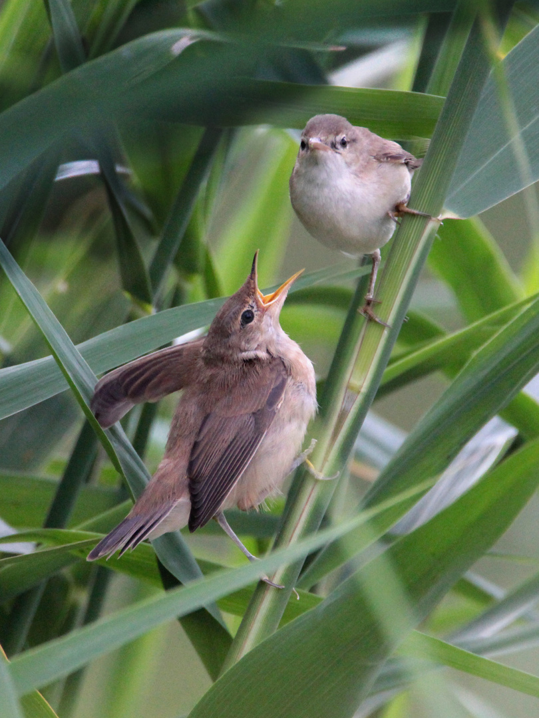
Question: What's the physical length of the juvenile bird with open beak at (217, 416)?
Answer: It comes to about 0.118 m.

